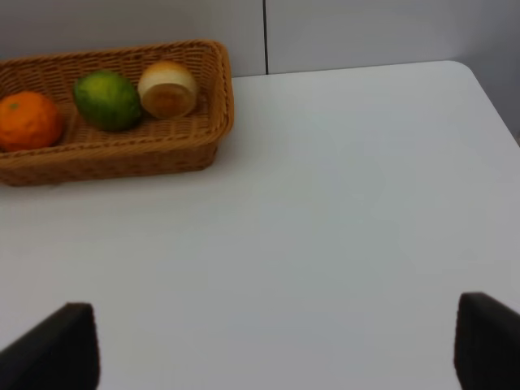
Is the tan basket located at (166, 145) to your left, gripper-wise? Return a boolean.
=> true
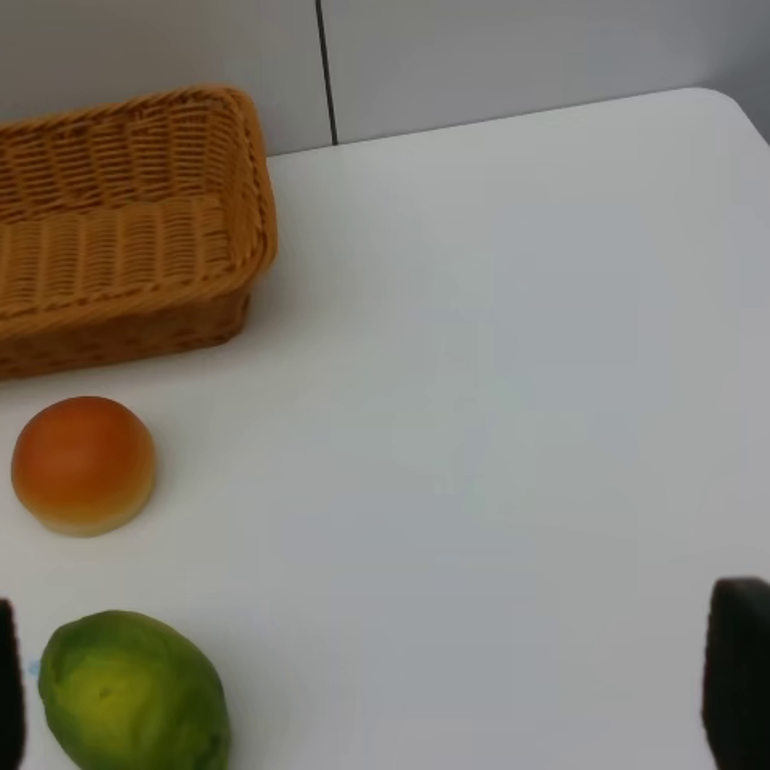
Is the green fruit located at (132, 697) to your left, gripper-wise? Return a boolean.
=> true
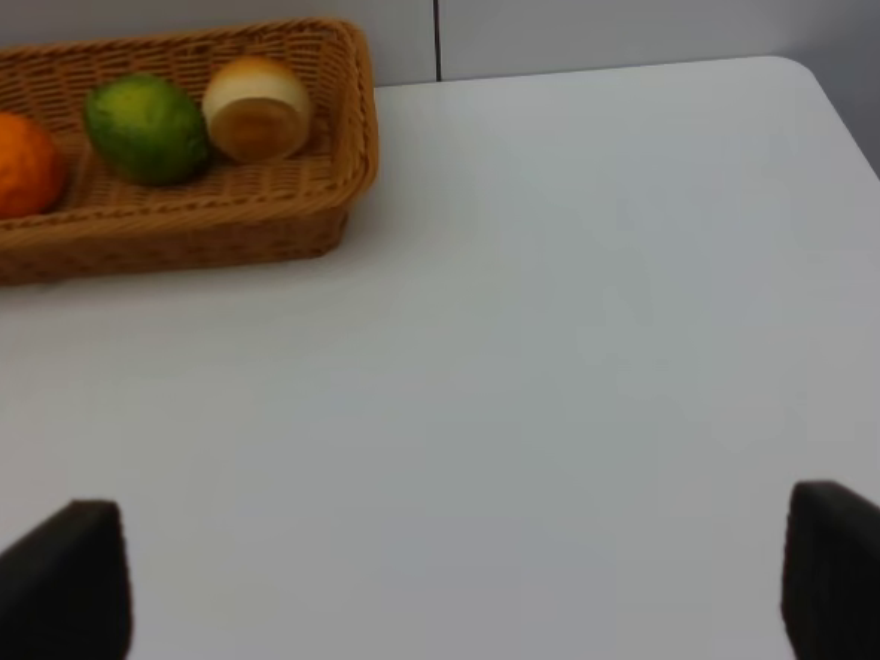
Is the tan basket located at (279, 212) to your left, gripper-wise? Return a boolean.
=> true
